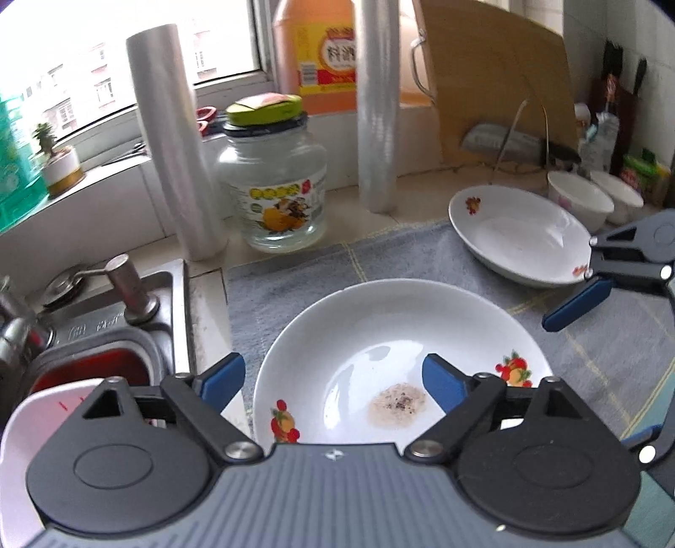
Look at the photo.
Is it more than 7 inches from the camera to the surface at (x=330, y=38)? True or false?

true

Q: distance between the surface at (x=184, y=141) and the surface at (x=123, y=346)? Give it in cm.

20.4 centimetres

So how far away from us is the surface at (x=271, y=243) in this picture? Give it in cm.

32.3 centimetres

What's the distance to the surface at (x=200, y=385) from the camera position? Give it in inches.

4.0 inches

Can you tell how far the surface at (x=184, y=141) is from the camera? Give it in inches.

9.9 inches

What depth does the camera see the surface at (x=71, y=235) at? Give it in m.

0.304 metres

